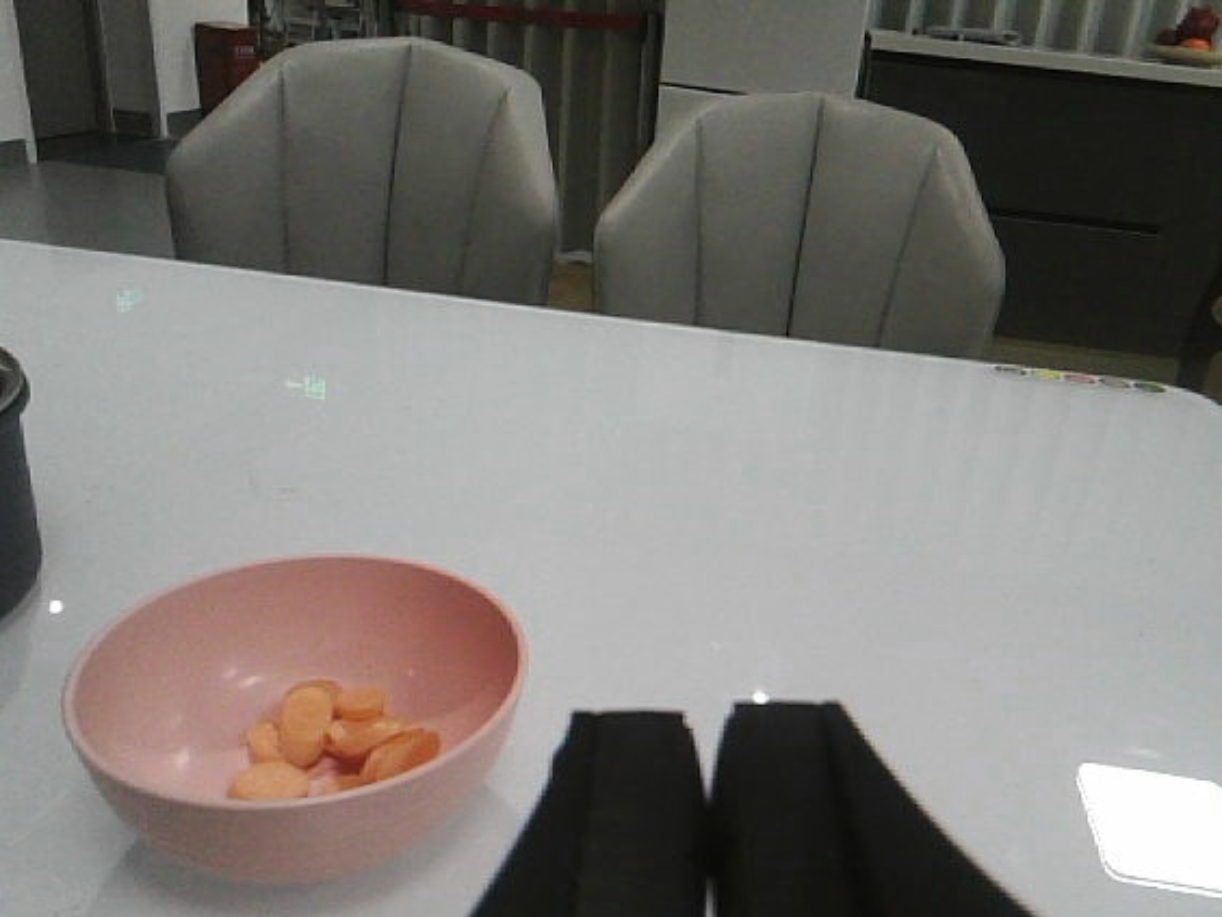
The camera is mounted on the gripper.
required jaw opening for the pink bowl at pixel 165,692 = 0.120m
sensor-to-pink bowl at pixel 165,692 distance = 0.349m
